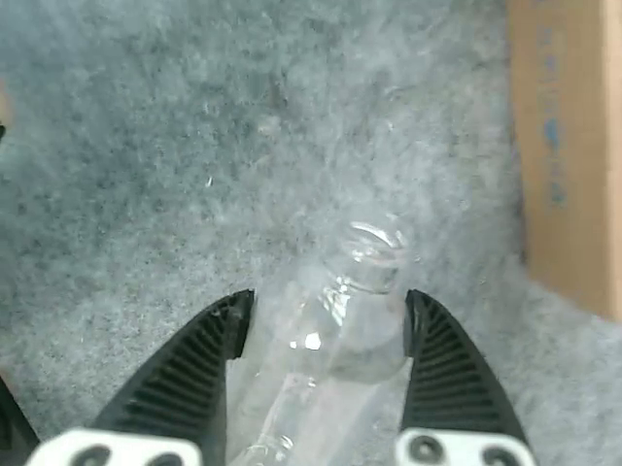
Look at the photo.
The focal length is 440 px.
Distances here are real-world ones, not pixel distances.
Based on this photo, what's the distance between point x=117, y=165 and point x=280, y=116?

6.5cm

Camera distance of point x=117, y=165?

16.8cm

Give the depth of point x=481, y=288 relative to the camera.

19.5cm

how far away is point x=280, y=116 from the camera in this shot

17.1cm

